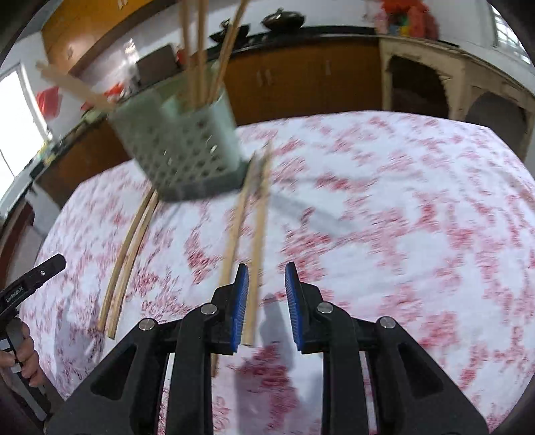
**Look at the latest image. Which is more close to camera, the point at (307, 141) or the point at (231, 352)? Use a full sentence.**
Of the point at (307, 141) and the point at (231, 352), the shallower in depth is the point at (231, 352).

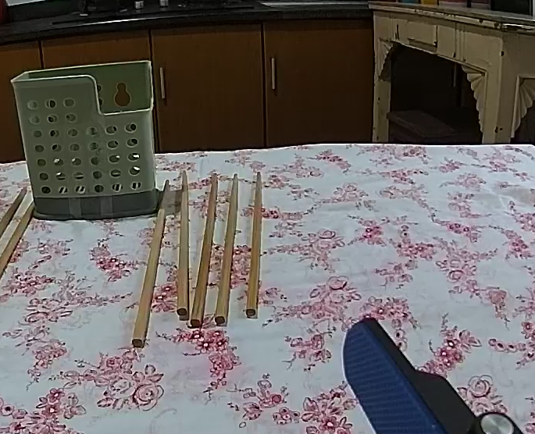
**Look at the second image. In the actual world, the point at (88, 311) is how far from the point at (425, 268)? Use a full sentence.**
Measured in 3D, the distance from the point at (88, 311) to the point at (425, 268) is 27.1 cm.

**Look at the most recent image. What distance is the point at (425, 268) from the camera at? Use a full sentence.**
The point at (425, 268) lies at roughly 39.2 cm from the camera.

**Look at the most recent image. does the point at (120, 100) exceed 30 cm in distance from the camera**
yes

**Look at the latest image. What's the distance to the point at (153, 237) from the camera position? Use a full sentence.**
The distance from the camera to the point at (153, 237) is 41.8 cm.

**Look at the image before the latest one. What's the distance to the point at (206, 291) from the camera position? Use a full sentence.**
The point at (206, 291) lies at roughly 16.4 cm from the camera.

